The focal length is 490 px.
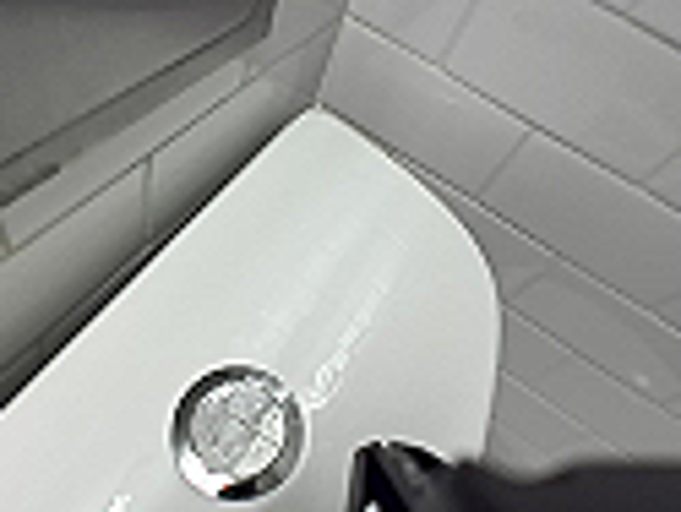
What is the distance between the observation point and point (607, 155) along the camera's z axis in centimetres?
35.3

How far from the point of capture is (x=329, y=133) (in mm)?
423

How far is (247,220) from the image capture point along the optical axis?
347 millimetres

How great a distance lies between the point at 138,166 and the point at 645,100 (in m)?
0.314

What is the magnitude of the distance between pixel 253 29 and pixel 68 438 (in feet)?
0.799

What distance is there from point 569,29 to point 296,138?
20.3 cm

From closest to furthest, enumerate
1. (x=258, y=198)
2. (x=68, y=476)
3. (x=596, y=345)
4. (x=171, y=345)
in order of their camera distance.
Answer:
1. (x=68, y=476)
2. (x=171, y=345)
3. (x=258, y=198)
4. (x=596, y=345)

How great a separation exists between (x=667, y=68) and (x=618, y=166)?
6.5 cm

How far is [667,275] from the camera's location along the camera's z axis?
0.375 meters

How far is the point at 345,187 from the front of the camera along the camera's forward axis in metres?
0.399

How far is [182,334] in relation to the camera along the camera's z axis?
0.949 ft

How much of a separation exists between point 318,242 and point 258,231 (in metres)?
0.046

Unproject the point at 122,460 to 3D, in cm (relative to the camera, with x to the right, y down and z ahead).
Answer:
(-11.5, 10.8, 24.5)

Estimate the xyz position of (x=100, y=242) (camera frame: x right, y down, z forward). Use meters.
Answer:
(-0.144, -0.008, 0.282)

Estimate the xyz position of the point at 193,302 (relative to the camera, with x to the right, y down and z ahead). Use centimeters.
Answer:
(-9.3, 2.9, 30.2)

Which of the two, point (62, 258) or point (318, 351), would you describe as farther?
point (318, 351)

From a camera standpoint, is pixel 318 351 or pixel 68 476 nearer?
pixel 68 476

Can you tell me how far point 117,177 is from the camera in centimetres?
25.8

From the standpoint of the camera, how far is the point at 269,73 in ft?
1.143

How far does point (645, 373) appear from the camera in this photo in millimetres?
436

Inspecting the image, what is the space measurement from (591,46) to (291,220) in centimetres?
22.6

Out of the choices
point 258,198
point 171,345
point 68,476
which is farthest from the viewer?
point 258,198

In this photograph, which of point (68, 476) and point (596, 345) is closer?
point (68, 476)
